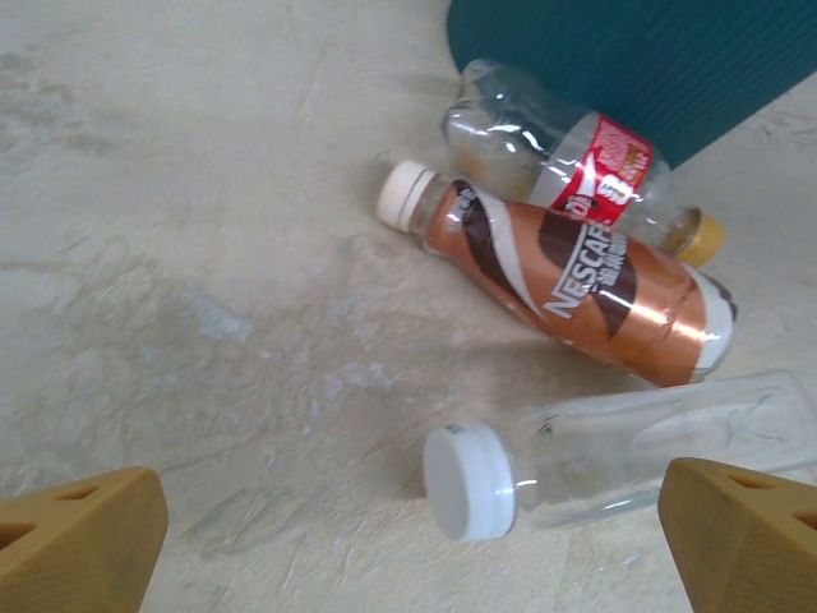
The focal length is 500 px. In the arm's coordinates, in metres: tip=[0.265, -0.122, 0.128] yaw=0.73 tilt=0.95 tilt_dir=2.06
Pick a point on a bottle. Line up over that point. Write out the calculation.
Bottle: at (594, 287)
Where the gripper would land: (314, 516)
Error right in the picture: about 0.101 m
Error up in the picture: about 0.088 m
Picture right, in the arm's axes = (cos(yaw), sin(yaw)) = (cos(0.73), sin(0.73)) = (0.745, 0.667)
Picture up, in the arm's axes = (-sin(yaw), cos(yaw)) = (-0.667, 0.745)
Move = error right * picture right + error up * picture up = 0.101 * (0.745, 0.667) + 0.088 * (-0.667, 0.745) = (0.017, 0.133) m
Goal = tip + move = (0.265, -0.122) + (0.017, 0.133) = (0.282, 0.011) m
Distance to move = sqrt(0.017^2 + 0.133^2) = 0.134 m
Lined up before the move (within 0.02 m)? 0.134 >= 0.02, so no
